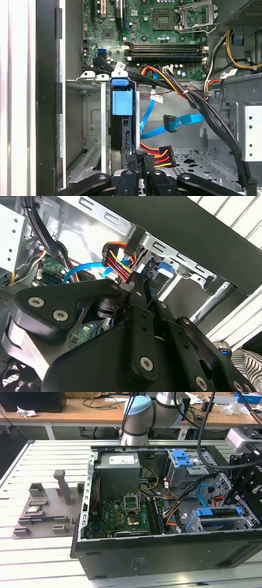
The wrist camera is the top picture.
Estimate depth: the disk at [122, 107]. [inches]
7.0 inches
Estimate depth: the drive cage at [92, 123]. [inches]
13.1 inches
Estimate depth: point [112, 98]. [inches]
7.0 inches
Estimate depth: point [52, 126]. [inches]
6.3 inches
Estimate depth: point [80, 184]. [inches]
3.8 inches
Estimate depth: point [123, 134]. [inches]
7.2 inches
